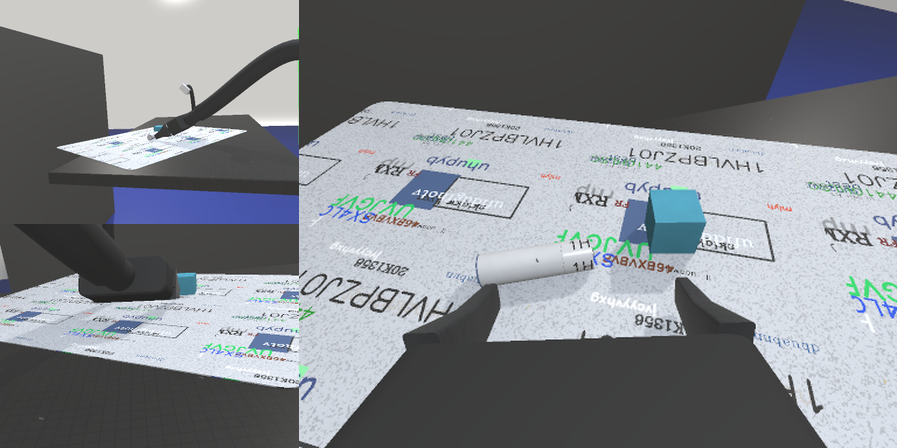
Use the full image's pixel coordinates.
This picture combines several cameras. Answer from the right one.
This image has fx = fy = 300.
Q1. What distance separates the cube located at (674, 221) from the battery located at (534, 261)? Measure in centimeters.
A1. 8.9 centimeters

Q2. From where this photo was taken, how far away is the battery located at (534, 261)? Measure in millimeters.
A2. 181 millimeters

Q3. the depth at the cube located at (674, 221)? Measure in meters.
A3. 0.186 meters

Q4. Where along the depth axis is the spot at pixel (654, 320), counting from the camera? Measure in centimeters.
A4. 17.5 centimeters

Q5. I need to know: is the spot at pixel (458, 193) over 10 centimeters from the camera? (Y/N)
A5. Y

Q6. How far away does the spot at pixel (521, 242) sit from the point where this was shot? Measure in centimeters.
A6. 21.6 centimeters

